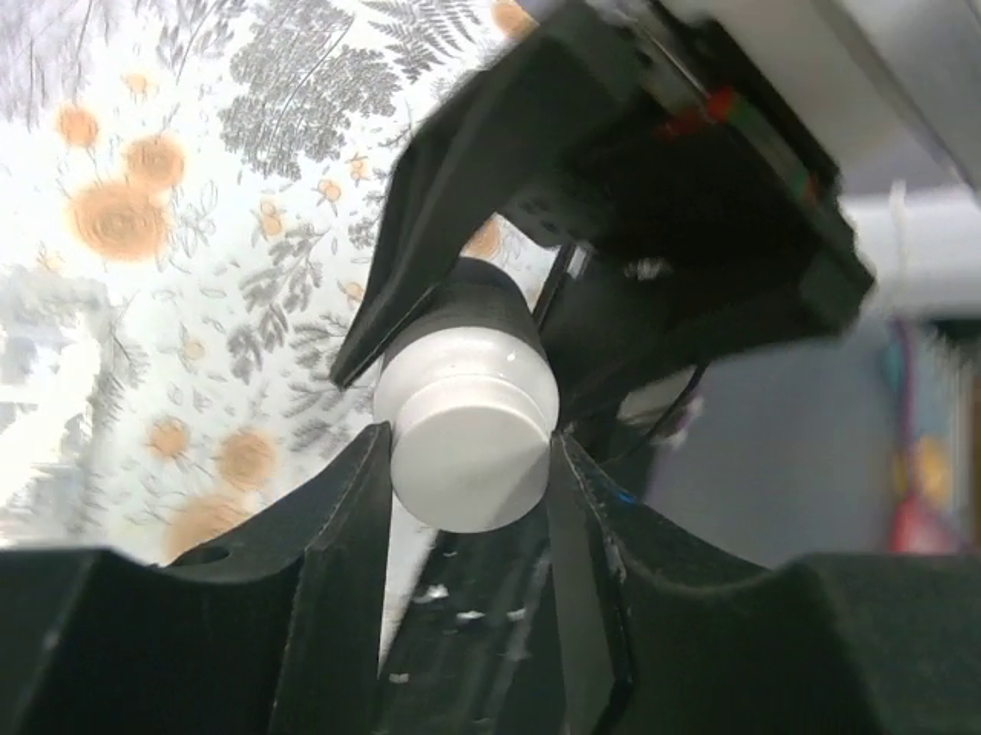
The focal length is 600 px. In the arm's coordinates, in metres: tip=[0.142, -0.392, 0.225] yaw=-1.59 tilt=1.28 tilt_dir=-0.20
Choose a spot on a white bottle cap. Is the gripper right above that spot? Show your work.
White bottle cap: at (468, 397)
Going straight down, the gripper lands at: (472, 445)
Gap right in the image ~ -0.010 m
Gap up in the image ~ 0.006 m
Image right, in the arm's axes = (cos(yaw), sin(yaw)) = (cos(-1.59), sin(-1.59)) = (-0.019, -1.000)
Image up, in the arm's axes = (-sin(yaw), cos(yaw)) = (1.000, -0.019)
Move = gap right * image right + gap up * image up = -0.010 * (-0.019, -1.000) + 0.006 * (1.000, -0.019) = (0.006, 0.010) m
New position = tip + move = (0.142, -0.392) + (0.006, 0.010) = (0.148, -0.382) m
Distance to move = sqrt(0.006**2 + 0.010**2) = 0.012 m
Lined up (within 0.02 m)? 0.012 < 0.02, so yes
